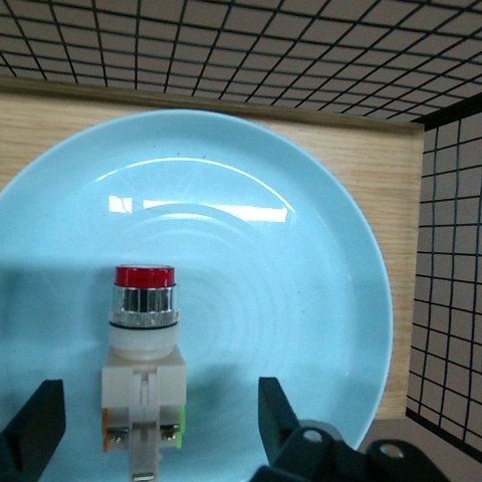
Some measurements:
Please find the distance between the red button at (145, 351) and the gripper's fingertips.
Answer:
27 mm, roughly.
